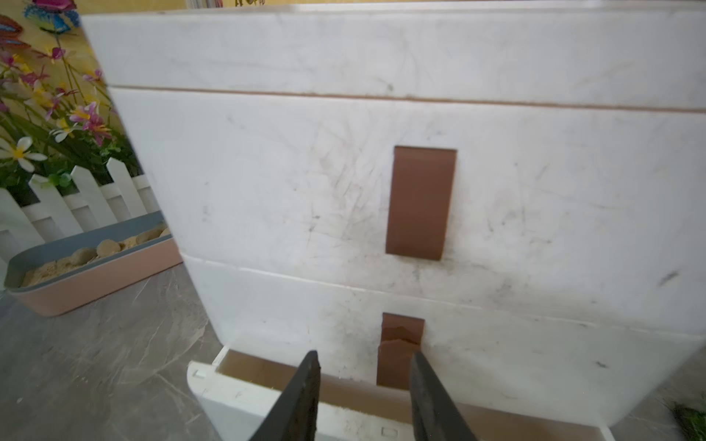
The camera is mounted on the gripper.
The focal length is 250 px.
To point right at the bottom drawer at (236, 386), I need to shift 2.9 inches left and 2.4 inches down.
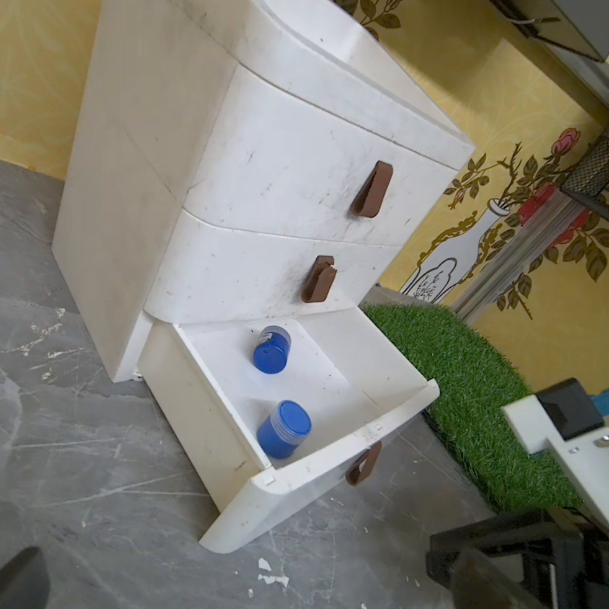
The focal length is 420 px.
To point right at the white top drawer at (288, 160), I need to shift 1.0 inches right and 2.6 inches up.
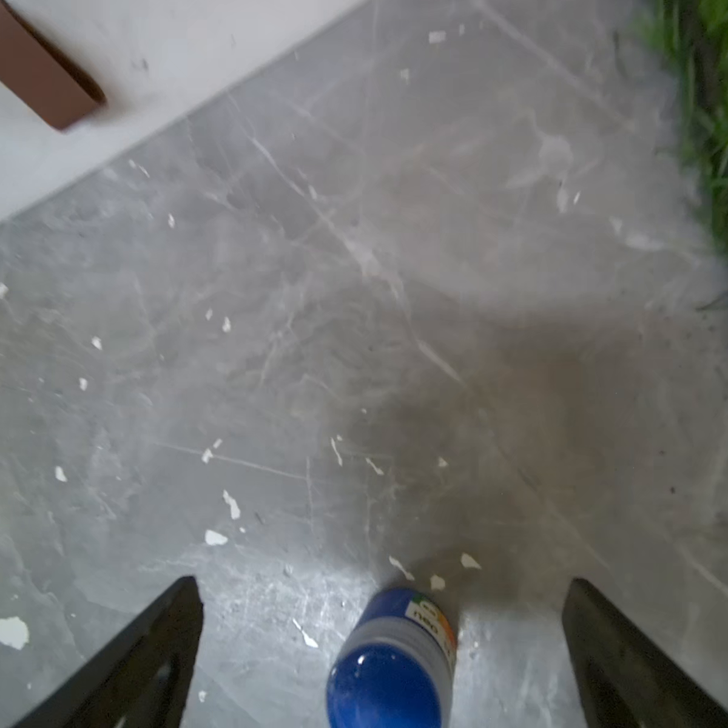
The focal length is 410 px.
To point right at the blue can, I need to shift 0.1 inches right and 1.2 inches down.
